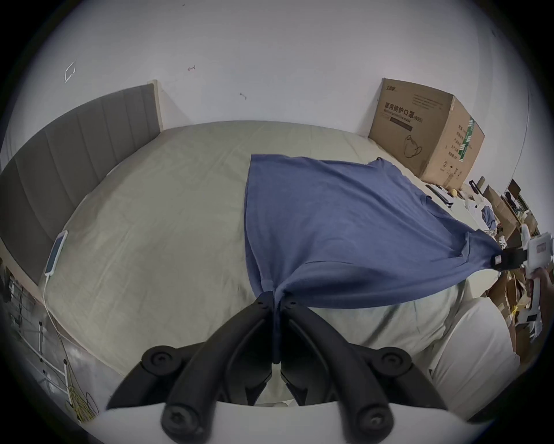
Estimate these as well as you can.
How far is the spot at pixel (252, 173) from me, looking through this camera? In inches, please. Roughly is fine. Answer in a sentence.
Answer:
The camera is separated from the spot at pixel (252, 173) by 16 in.
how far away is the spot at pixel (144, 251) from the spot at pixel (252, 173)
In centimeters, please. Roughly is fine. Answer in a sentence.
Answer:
A string stretched from the spot at pixel (252, 173) to the spot at pixel (144, 251) would measure 31 cm.
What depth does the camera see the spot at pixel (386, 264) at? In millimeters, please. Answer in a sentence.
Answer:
From the lens, the spot at pixel (386, 264) is about 242 mm away.
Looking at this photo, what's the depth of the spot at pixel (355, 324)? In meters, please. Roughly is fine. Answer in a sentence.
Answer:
The spot at pixel (355, 324) appears at a camera distance of 0.19 m.
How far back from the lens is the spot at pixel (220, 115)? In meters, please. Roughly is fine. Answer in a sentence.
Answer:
Relative to the camera, the spot at pixel (220, 115) sits at a depth of 0.88 m.
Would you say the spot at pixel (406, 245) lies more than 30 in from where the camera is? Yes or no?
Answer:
no
